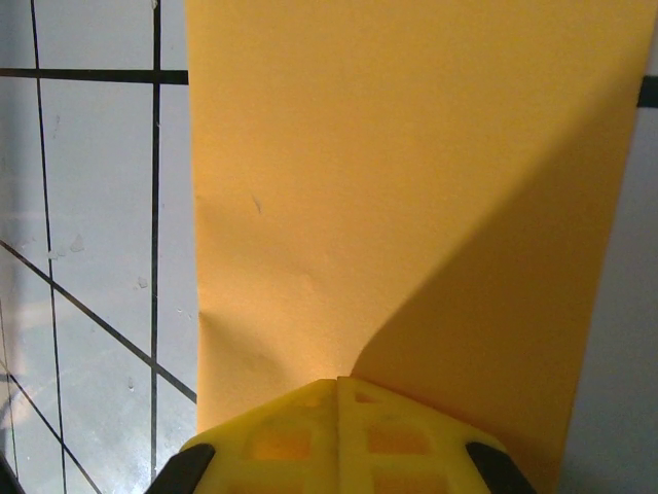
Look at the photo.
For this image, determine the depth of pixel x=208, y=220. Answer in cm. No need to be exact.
Estimated at 12 centimetres.
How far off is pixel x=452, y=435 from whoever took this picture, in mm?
Depth: 65 millimetres.
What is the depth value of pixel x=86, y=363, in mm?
Roughly 193 millimetres from the viewpoint.
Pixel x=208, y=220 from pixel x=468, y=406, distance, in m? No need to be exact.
My estimate is 0.08 metres.
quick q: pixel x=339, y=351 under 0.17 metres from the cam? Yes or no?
yes
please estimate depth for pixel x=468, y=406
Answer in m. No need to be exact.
It's 0.08 metres away.
